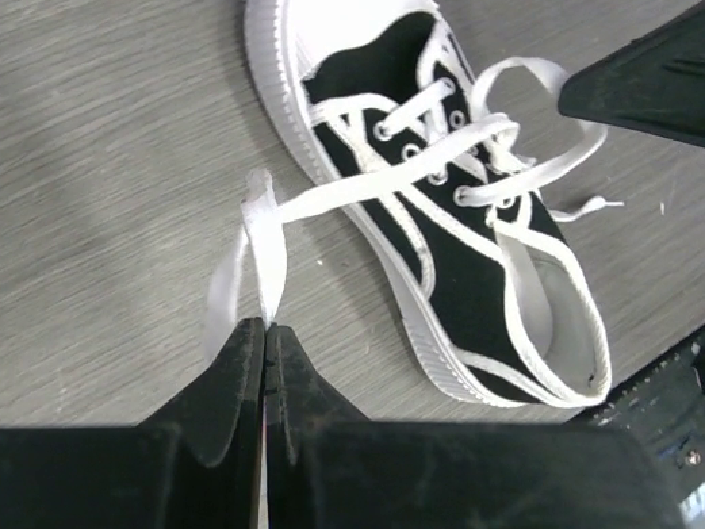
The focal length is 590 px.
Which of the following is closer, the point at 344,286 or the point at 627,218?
the point at 344,286

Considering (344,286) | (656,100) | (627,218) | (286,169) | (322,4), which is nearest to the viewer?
(656,100)

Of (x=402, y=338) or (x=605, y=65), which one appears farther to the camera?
(x=402, y=338)

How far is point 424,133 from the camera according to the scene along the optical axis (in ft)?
0.849

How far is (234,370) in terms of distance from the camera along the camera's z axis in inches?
4.12

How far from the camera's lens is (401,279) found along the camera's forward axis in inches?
11.64

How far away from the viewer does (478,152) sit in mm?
262

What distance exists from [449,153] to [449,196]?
0.077 ft

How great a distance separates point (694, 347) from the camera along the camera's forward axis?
1.479ft

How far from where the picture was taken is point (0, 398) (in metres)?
0.235

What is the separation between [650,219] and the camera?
414 millimetres

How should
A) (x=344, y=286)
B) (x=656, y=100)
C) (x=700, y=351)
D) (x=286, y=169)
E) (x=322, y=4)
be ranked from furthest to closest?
(x=700, y=351) → (x=344, y=286) → (x=286, y=169) → (x=322, y=4) → (x=656, y=100)

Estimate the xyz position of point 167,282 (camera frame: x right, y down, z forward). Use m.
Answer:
(-0.087, 0.008, 0.264)

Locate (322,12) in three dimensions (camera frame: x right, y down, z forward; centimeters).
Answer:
(-1.3, -10.5, 24.3)

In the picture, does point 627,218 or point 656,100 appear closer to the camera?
point 656,100

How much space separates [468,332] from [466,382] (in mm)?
38

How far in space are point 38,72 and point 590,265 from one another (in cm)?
33.4

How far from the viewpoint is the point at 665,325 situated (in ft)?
1.423

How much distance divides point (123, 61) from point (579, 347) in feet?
0.813

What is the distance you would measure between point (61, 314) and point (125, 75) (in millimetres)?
109

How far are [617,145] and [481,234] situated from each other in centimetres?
18.5

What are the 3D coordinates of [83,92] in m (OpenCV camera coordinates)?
(-0.115, -0.074, 0.237)

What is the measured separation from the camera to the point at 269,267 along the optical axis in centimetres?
14.6
